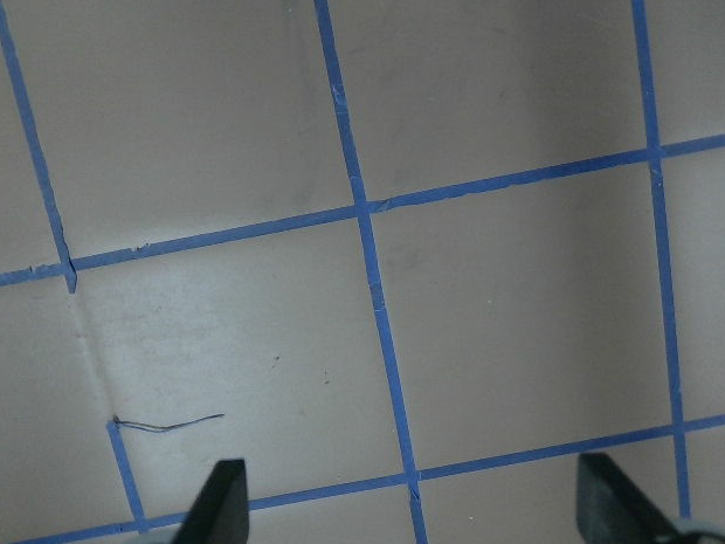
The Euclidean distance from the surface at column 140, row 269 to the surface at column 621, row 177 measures 0.399 metres.
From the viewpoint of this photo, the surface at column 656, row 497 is 0.488 metres away.
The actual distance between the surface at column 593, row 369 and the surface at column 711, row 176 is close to 0.185 metres.
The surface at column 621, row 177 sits 0.438 metres from the camera.
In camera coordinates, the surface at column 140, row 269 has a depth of 0.450 metres.
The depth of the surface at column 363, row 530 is 0.493 metres.
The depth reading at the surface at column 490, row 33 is 0.419 metres.
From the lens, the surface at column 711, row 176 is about 0.438 metres away.
